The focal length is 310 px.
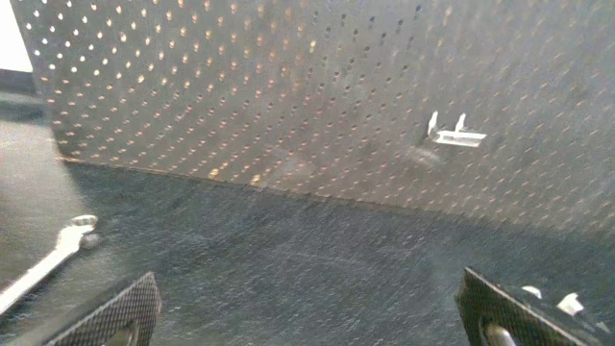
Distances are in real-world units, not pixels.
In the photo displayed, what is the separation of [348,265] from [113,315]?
0.786ft

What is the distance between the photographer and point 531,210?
35.2 cm

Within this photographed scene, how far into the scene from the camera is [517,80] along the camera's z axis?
291 mm

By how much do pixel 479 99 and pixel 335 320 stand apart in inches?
9.71

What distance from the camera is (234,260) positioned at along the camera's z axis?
0.289 meters

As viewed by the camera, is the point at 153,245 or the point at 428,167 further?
the point at 428,167

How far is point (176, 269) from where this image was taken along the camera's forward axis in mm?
276

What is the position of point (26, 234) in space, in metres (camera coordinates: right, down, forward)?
(-0.263, 0.059, 0.296)

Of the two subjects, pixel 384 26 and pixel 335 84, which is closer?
pixel 384 26

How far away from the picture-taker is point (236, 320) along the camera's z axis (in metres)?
0.241

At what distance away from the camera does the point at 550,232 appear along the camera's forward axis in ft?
1.165

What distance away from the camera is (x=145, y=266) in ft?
0.906

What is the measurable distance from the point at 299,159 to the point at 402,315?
19.0 cm

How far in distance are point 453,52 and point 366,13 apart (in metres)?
0.088

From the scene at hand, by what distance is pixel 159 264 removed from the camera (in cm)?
27.9

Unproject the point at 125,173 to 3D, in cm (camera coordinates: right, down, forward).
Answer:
(-22.1, -0.1, 39.0)

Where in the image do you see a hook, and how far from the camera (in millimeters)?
[453,135], 317 millimeters

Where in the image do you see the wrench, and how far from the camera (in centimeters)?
(48, 259), 27.0 centimeters

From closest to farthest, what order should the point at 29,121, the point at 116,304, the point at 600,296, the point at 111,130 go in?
the point at 116,304
the point at 600,296
the point at 111,130
the point at 29,121
